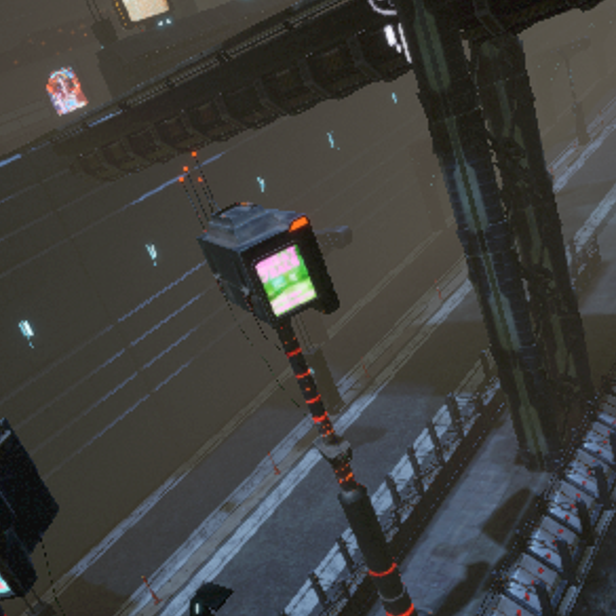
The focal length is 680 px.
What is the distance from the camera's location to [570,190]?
36764mm

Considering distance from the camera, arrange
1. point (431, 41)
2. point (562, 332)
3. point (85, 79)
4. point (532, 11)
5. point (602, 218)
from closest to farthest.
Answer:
point (532, 11) < point (431, 41) < point (562, 332) < point (602, 218) < point (85, 79)

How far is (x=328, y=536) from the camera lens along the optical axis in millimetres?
17794

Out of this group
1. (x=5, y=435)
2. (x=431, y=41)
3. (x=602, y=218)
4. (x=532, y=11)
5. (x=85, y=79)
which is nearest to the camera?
(x=5, y=435)

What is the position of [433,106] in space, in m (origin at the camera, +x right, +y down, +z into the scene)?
(2.45, -3.98, 14.55)

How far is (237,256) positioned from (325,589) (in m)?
9.90

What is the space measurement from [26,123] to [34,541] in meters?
30.1

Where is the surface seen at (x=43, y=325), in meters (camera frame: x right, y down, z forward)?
(-8.44, 0.62, 20.74)

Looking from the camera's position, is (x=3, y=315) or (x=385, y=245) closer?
(x=3, y=315)

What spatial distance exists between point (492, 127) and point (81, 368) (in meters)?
13.9

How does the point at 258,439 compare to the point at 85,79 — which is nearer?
the point at 258,439

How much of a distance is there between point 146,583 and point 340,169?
2153 centimetres

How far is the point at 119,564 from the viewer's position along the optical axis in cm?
1983

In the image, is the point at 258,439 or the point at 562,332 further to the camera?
the point at 258,439

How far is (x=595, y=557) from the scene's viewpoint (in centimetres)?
1442

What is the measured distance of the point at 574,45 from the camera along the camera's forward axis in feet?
158

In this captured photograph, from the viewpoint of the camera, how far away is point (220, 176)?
26.8m

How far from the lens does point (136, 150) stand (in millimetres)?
19579

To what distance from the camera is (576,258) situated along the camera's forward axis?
2631cm

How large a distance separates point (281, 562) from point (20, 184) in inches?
537

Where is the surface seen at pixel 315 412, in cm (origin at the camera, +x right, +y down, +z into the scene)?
(9, 191, 1199)

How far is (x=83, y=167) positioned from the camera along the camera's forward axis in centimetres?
2121

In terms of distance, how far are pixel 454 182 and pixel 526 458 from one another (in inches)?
288
